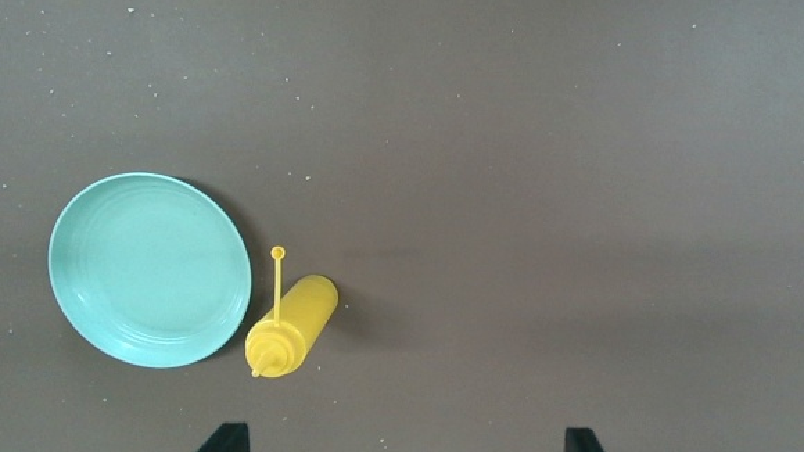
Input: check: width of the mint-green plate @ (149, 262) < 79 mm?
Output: No
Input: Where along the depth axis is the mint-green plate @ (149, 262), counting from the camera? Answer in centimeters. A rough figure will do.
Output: Depth: 54 cm.
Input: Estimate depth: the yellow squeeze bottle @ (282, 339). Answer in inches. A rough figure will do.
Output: I'd say 16 in.
